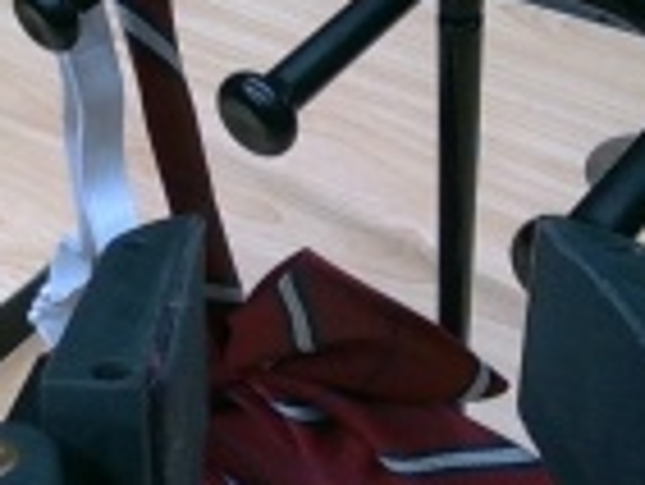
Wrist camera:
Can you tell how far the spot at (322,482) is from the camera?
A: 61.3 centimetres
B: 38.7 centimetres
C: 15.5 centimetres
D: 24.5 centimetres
D
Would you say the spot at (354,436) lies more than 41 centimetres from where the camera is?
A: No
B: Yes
A
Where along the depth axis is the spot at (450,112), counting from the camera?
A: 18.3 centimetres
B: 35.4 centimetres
A
